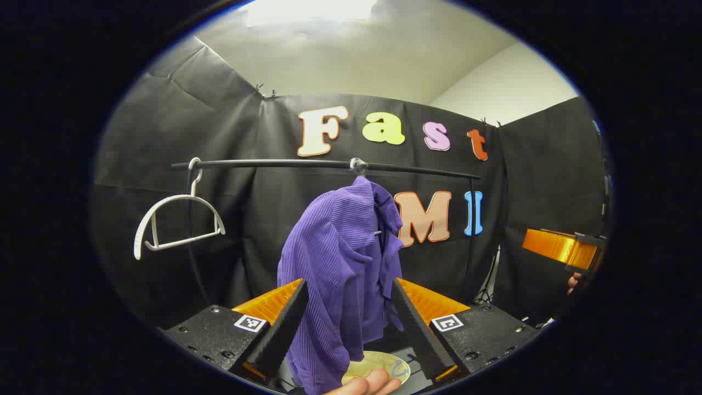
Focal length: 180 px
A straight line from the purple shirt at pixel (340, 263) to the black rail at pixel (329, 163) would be 21.3 cm long.
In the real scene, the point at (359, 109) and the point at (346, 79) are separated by 130.0 cm, point to point.
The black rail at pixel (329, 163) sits 33.5 cm from the camera.
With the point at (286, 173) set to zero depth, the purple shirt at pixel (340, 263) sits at -50.8 cm.
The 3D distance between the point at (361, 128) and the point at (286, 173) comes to 43.7 cm.
